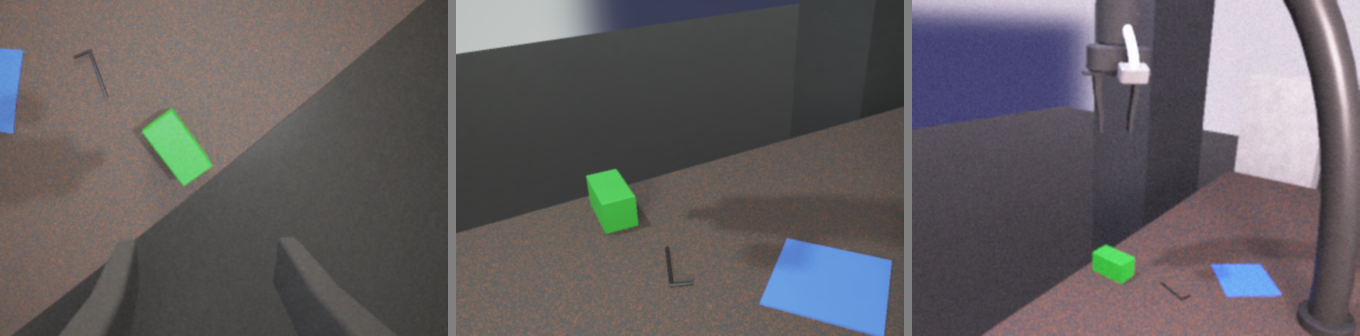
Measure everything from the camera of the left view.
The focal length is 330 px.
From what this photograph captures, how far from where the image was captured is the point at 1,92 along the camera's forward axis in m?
0.328

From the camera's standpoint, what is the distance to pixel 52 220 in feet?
1.246

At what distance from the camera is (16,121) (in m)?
0.342

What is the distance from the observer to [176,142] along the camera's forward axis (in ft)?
1.111

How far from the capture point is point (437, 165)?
1.269 meters

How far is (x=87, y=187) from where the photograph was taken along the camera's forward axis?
377 mm

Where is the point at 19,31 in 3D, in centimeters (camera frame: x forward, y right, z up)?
(31.6, -23.9, 17.1)

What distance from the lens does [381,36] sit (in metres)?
0.384

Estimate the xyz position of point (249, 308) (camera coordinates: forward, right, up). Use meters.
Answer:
(1.298, 0.121, -0.592)

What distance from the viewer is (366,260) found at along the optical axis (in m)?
1.329

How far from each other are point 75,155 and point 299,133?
898mm

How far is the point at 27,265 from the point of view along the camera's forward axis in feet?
1.279

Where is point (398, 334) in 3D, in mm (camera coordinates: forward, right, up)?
(1520, 1031, -908)
